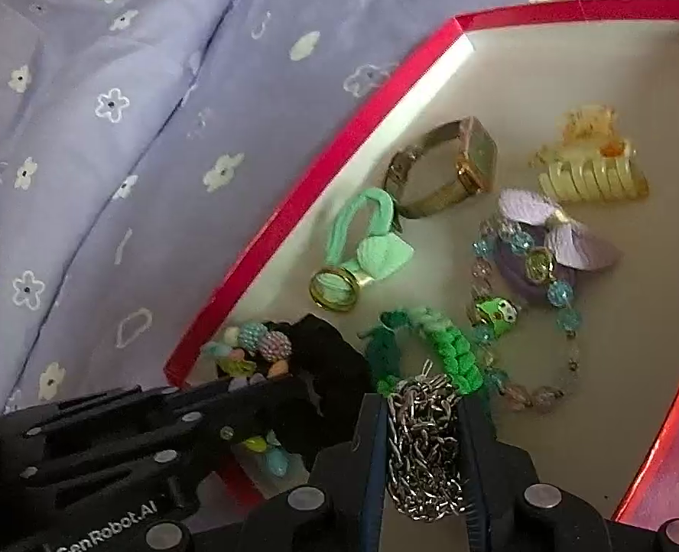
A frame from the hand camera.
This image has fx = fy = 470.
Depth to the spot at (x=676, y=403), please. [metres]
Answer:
Around 0.080 m.
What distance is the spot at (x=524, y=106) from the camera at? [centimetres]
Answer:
Around 21.6 cm.
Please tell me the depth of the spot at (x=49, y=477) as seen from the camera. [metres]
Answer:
Around 0.118 m.
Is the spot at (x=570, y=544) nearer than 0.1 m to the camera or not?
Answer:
Yes.
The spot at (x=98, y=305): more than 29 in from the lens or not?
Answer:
No.
